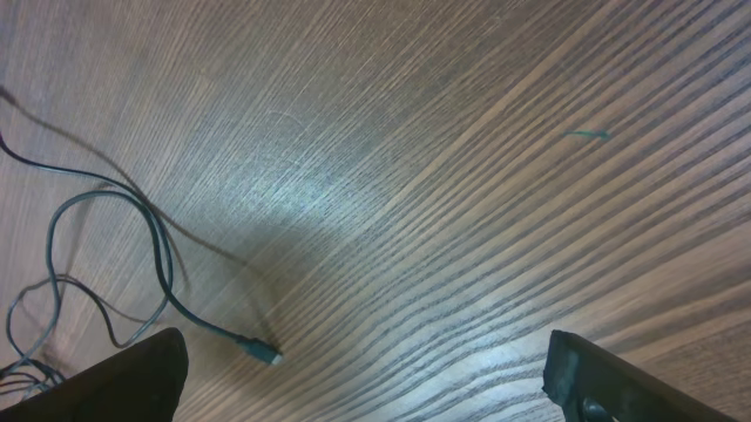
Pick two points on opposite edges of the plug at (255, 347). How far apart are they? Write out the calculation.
Actual span ≈ 3.8 cm
Edges: (239, 339), (281, 361)
Span in the image = sqrt((281 - 239)^2 + (361 - 339)^2) = 47 px
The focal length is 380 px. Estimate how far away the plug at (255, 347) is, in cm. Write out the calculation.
Depth = focal length * actual span / span in the image = 380 * 3.8 / 47 = 30.7 cm
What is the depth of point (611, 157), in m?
0.165
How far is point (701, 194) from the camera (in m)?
0.158
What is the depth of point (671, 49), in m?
0.145
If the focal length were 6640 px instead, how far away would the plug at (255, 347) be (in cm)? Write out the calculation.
Depth = focal length * actual span / span in the image = 6640 * 3.8 / 47 = 536.9 cm
